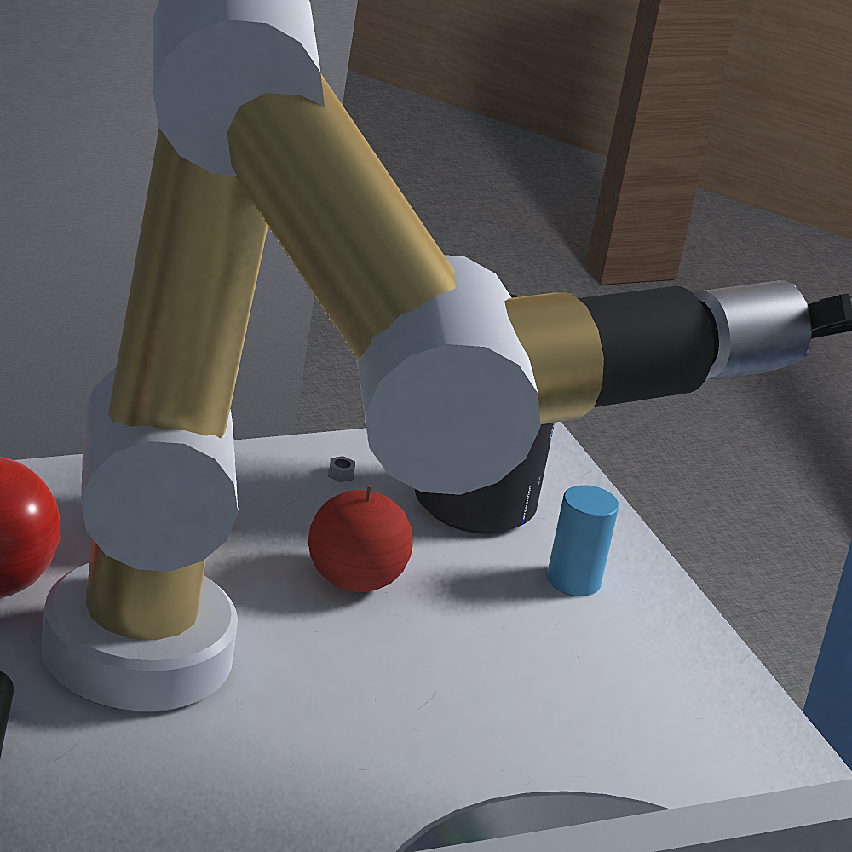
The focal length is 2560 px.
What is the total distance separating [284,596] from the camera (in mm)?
1496

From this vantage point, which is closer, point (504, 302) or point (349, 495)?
point (504, 302)

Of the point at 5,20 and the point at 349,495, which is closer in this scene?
the point at 349,495

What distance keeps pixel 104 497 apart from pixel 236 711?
157mm

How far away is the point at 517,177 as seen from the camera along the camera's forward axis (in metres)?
4.00

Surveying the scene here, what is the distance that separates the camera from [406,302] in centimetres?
117.9

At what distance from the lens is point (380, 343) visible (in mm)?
1175

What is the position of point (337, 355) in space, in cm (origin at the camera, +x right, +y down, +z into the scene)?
(-11.8, -9.4, 342.4)

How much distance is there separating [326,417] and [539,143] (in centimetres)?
100.3

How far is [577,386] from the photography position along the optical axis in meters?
1.21

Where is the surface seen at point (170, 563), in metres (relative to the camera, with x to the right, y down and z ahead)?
(-0.134, 0.072, 1.340)

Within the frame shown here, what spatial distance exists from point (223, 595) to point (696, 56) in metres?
2.28

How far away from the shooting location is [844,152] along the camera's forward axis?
12.908 ft

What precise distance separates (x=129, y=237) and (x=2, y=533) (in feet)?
4.76

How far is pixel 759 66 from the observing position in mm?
3938

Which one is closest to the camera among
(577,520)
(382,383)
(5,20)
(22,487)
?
(382,383)

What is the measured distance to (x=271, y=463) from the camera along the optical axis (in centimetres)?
162.0

